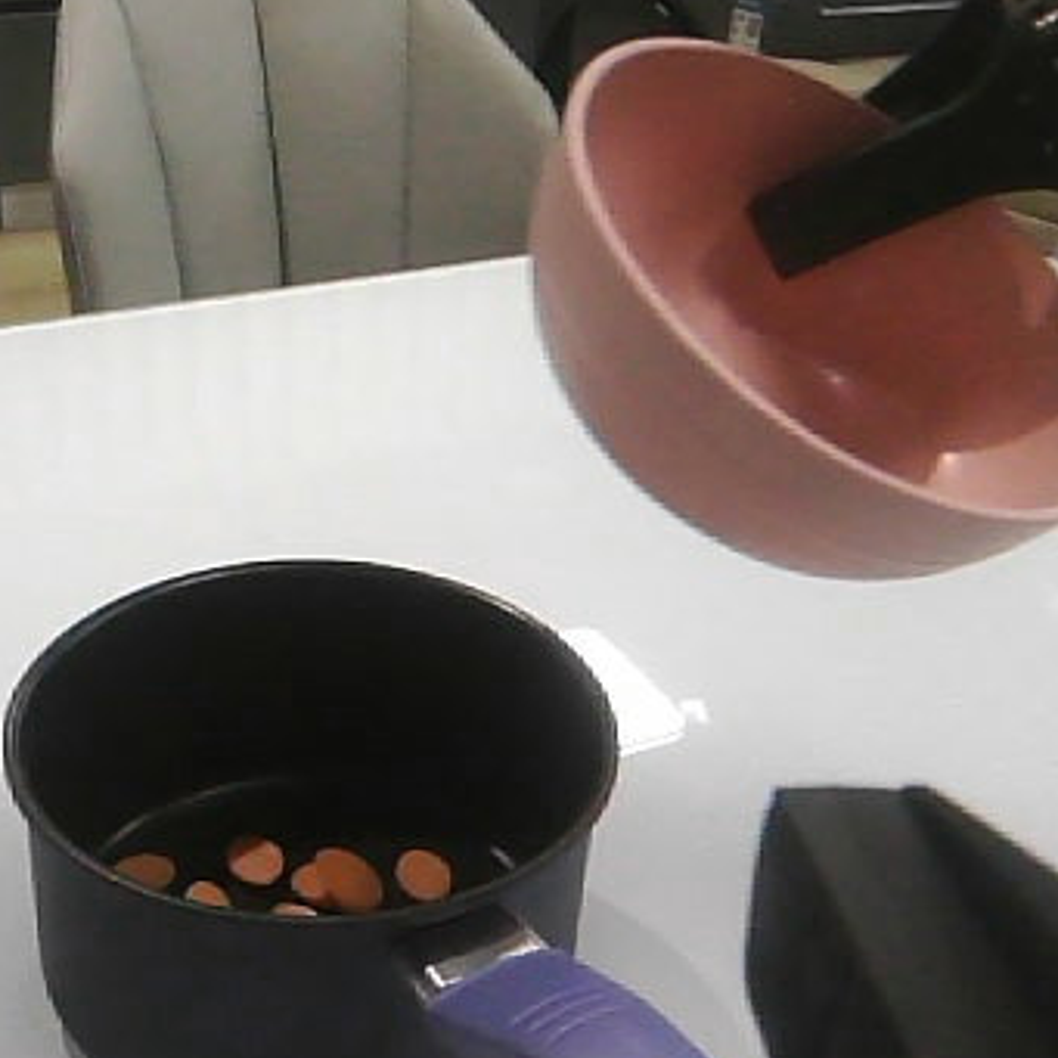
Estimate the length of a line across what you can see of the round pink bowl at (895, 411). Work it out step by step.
True span ~ 11.5 cm
Edge pixels: (560, 143), (1049, 525)
Span in pixels = sqrt((1049 - 560)**2 + (525 - 143)**2) = 621 px
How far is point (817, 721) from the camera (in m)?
0.570
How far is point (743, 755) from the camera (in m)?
0.550
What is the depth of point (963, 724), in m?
0.570
